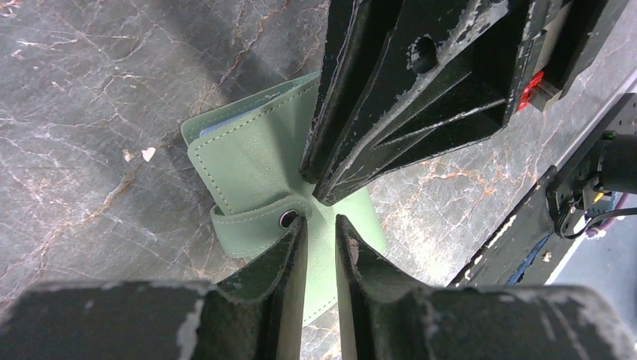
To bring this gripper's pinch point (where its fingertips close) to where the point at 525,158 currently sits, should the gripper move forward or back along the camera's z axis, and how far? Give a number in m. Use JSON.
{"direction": "forward", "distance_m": 0.145}

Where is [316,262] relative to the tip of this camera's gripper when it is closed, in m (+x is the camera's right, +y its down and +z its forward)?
(-0.001, 0.020, 0.003)

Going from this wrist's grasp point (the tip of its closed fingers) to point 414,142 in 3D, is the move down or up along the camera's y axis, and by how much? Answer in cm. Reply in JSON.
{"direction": "up", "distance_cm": 3.4}

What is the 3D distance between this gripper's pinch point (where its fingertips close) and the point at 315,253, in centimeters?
1.6

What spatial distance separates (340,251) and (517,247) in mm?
282

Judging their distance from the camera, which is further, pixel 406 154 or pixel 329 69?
pixel 406 154

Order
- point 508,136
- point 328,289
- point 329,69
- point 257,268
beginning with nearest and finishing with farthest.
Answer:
1. point 257,268
2. point 329,69
3. point 328,289
4. point 508,136

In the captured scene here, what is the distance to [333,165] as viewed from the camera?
0.404 ft

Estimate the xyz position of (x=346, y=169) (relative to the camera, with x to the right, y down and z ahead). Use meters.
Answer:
(0.009, -0.004, 0.122)

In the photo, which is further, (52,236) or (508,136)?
(508,136)

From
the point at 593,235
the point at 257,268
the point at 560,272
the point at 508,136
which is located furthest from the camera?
the point at 593,235

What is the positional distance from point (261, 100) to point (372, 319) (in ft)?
0.416

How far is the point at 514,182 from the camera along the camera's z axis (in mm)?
292

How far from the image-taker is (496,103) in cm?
10.9

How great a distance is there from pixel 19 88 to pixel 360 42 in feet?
0.390

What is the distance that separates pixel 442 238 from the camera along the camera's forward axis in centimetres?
25.0

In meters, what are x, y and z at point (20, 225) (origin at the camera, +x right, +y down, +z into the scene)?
(-0.112, 0.016, 0.119)

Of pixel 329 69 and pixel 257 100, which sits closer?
pixel 329 69

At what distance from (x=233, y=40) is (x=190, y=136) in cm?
4.8

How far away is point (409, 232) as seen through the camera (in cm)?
23.0

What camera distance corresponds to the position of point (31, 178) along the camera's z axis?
0.118 m

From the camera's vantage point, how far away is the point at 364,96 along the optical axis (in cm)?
10.2

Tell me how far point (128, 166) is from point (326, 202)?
83mm

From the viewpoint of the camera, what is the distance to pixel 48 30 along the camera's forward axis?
0.374ft

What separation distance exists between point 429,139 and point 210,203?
0.337 ft

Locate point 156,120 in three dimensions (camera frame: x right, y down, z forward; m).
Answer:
(-0.070, -0.026, 0.136)

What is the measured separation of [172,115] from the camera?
0.456 feet
